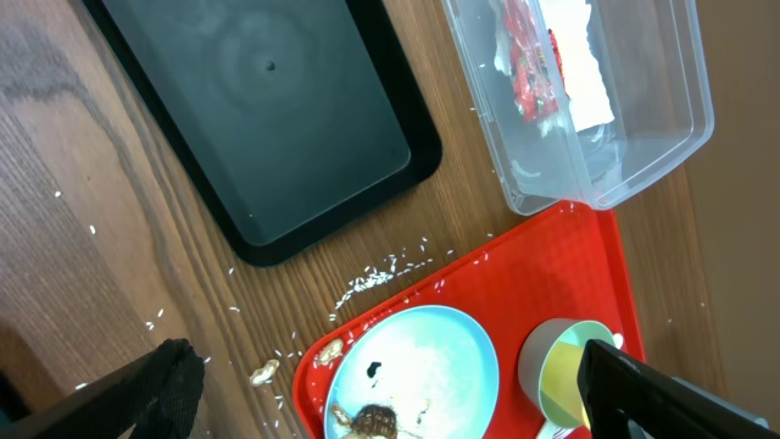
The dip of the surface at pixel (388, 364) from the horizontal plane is 2°.
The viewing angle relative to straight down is 24°.
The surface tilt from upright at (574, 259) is 90°.
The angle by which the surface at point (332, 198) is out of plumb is 87°.
